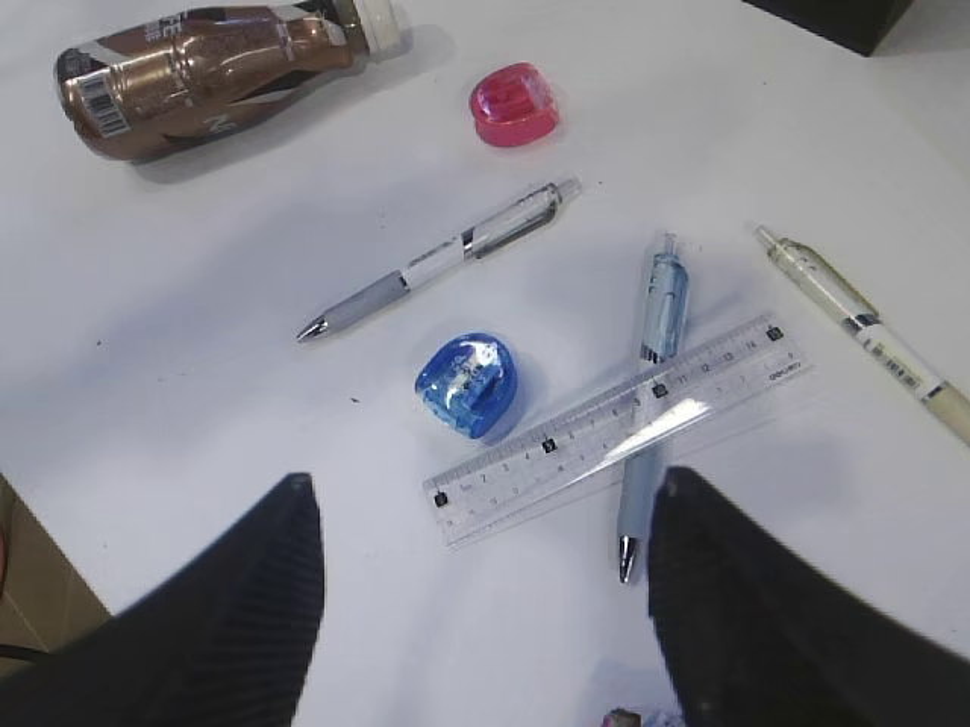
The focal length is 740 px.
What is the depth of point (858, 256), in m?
0.320
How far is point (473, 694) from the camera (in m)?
0.276
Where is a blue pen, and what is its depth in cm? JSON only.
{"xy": [669, 276], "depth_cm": 32.1}
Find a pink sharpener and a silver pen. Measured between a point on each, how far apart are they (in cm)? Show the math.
Pink sharpener: at (513, 105), depth ≈ 36.2 cm
Silver pen: at (534, 211), depth ≈ 34.5 cm
Difference in the image plane ≈ 5.5 cm
Depth difference = 36.2 - 34.5 = 1.7 cm
Straight-line distance = sqrt(difference in the image plane^2 + depth difference^2) = sqrt(5.5^2 + 1.7^2) = 5.8 cm
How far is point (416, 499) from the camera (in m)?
0.308
